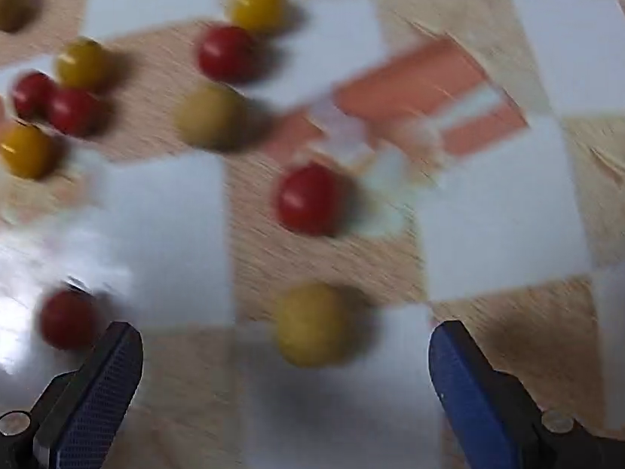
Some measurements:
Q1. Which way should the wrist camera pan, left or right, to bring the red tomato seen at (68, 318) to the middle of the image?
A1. Left

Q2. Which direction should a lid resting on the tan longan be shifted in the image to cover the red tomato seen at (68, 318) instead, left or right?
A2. Left

